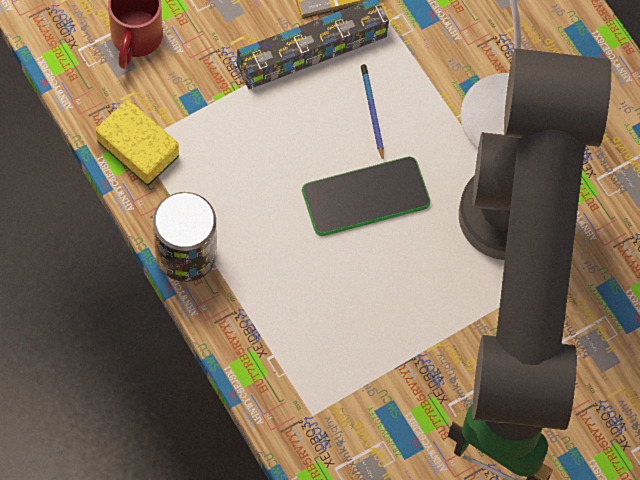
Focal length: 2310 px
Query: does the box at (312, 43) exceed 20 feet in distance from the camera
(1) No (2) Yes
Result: 1
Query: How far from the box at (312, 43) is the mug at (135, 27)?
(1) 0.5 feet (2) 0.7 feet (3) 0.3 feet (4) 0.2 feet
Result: 2
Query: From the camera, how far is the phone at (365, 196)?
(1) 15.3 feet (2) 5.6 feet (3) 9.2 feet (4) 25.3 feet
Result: 3
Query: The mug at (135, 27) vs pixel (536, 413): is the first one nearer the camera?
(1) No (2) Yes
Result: 1
